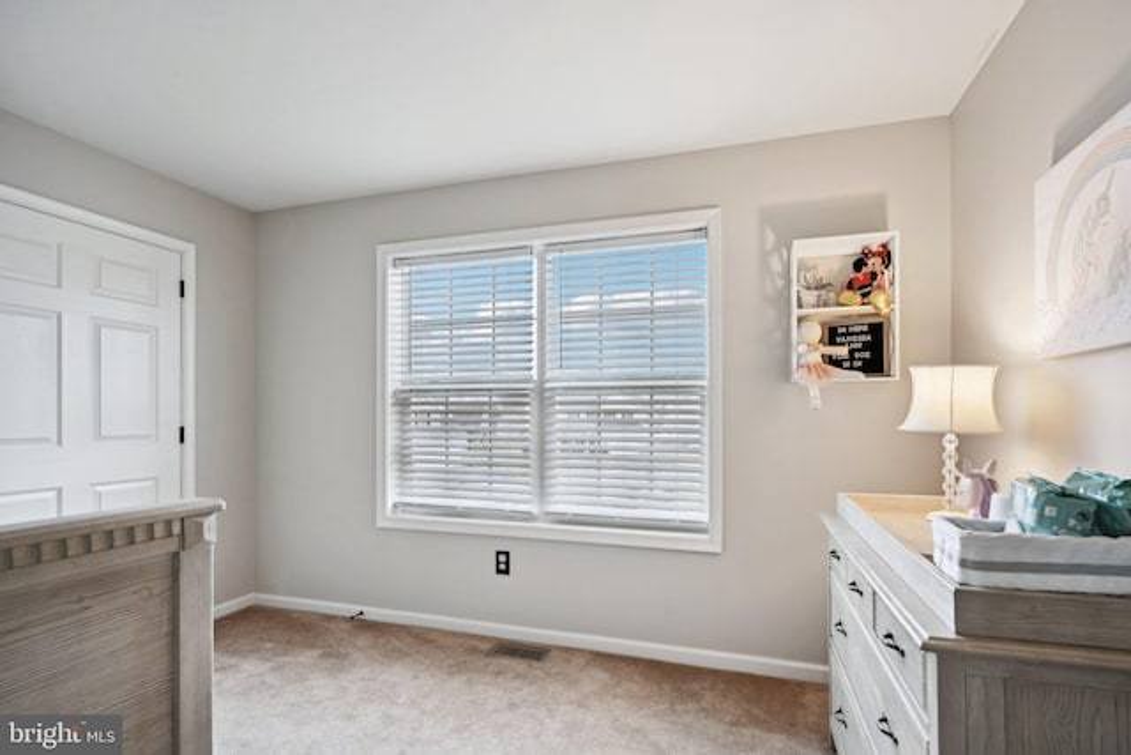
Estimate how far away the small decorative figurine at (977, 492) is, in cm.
162.4
